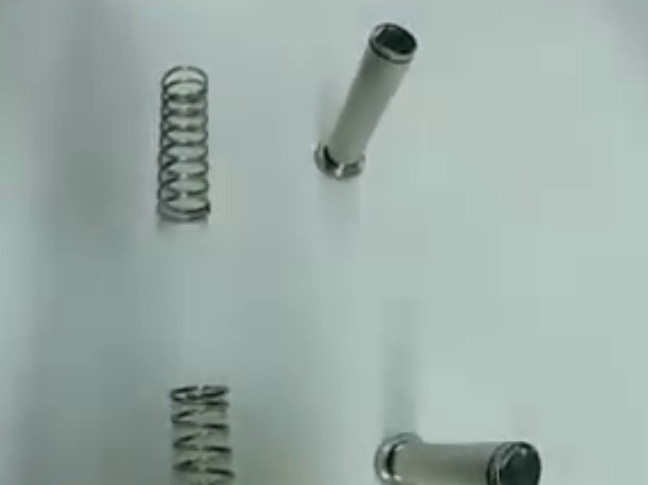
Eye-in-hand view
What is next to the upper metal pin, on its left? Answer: A coiled metal spring is to the left of the upper pin.
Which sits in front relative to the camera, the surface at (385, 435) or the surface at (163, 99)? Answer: The surface at (385, 435)
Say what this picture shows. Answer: The picture shows two coiled metal springs and two cylindrical pins with shiny ends against a plain pale background.
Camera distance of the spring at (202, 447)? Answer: 115mm
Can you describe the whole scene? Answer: Two coiled metal springs are on the left and two pale cylindrical pieces with shiny metal ends are on the right. They are set against a plain, pale grey surface. The lower spring and the lower cylinder are partly cut off by the bottom edge of the photo.
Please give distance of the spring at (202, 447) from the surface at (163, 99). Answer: 113mm
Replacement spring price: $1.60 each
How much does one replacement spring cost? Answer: $1.60 each
